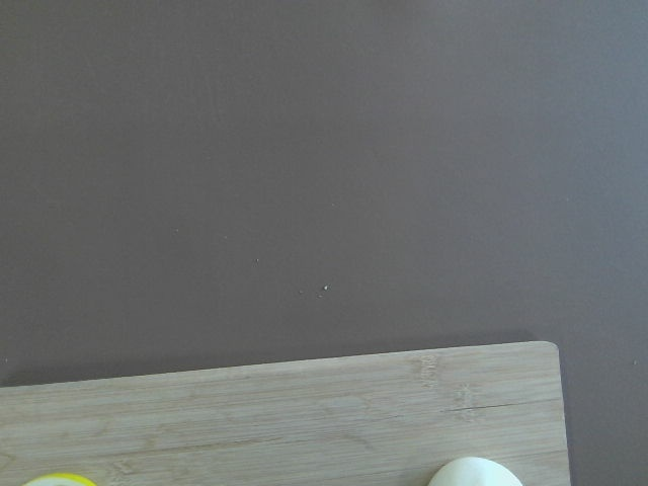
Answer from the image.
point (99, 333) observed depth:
0.273m
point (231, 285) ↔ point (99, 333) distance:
0.080m
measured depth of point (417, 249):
0.303m
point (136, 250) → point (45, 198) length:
0.060m
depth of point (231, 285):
0.286m
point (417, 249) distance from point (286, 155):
0.103m
